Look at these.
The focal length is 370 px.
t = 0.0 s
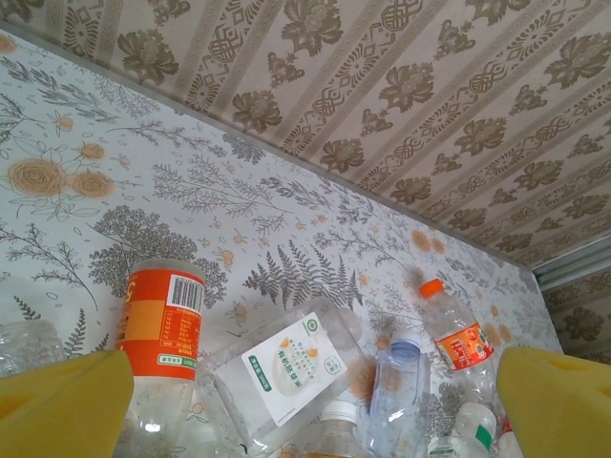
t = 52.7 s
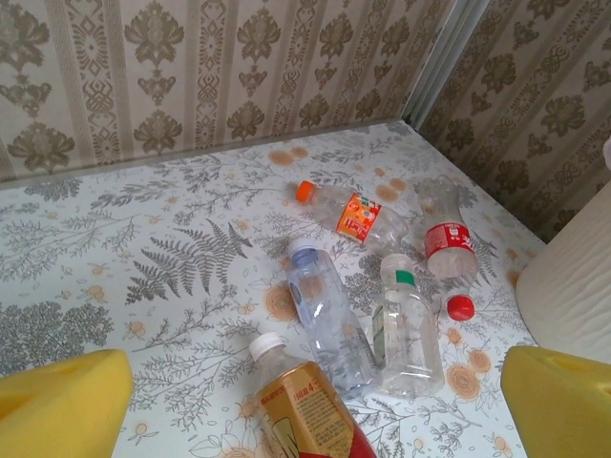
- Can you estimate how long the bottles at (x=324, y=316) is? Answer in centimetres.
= 17.2
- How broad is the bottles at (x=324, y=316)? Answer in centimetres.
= 5.2
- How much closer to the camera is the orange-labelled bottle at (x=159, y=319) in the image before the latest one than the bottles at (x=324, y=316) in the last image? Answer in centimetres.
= 12.2
